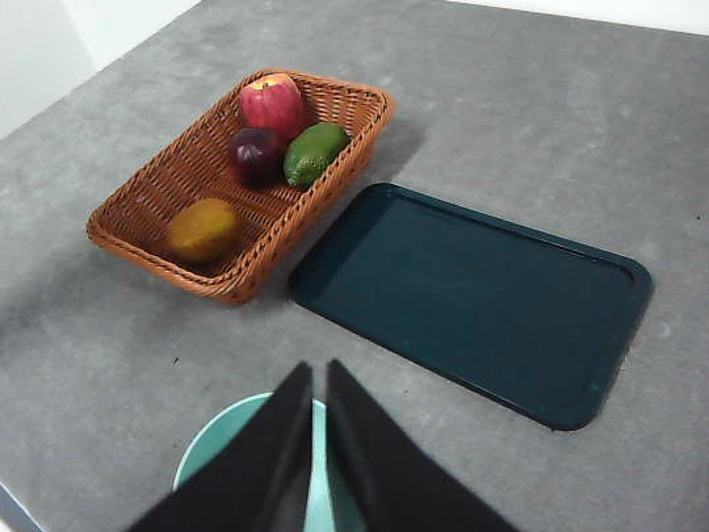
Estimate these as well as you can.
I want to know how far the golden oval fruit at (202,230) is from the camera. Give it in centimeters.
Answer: roughly 53.6 cm
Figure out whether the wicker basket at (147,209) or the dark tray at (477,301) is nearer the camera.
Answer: the dark tray
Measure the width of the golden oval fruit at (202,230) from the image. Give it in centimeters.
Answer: roughly 7.1 cm
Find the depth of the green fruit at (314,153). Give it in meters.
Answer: roughly 0.571 m
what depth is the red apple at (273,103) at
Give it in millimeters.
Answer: roughly 616 mm
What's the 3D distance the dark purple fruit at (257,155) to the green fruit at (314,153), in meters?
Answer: roughly 0.057 m
